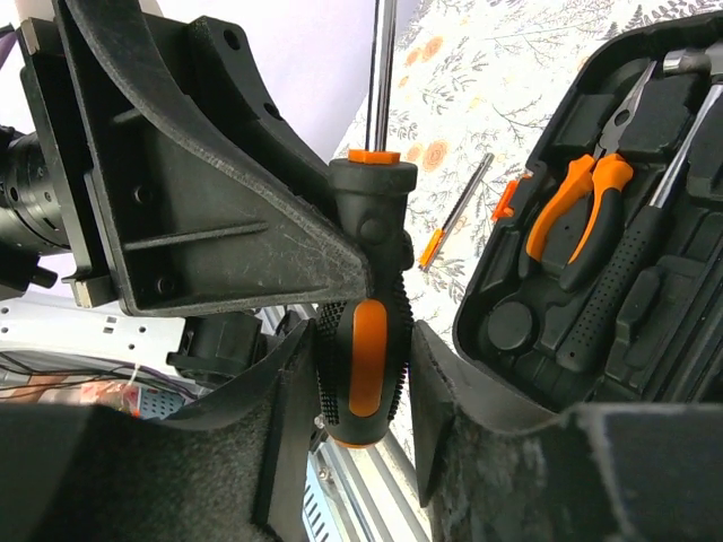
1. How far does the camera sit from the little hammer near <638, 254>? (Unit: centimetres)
It's 24.9 centimetres away.
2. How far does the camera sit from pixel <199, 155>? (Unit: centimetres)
It's 12.5 centimetres away.
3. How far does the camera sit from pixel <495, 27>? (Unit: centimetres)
It's 46.9 centimetres away.
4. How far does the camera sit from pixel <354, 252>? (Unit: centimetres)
It's 12.0 centimetres away.
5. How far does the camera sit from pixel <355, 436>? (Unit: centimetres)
It's 14.6 centimetres away.
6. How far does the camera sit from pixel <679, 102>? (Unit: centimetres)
It's 25.6 centimetres away.
